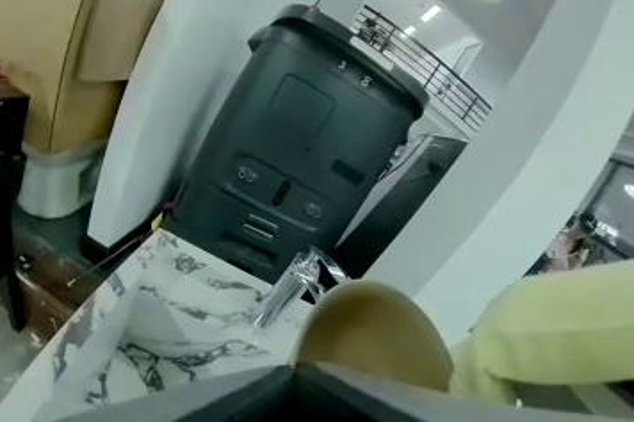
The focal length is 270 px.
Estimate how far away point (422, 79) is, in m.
5.07
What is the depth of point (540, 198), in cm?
44.0
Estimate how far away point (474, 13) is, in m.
3.54
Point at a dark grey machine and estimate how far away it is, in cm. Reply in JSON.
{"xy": [308, 127], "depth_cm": 71.9}
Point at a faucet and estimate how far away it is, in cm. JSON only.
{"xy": [301, 278], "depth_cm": 37.0}
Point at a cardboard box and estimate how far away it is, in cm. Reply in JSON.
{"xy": [72, 54], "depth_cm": 40.6}
